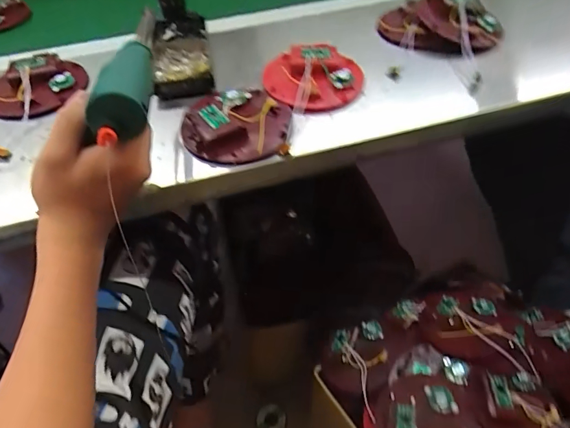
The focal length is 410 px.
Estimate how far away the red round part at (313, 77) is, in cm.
48.8
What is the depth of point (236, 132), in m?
0.431
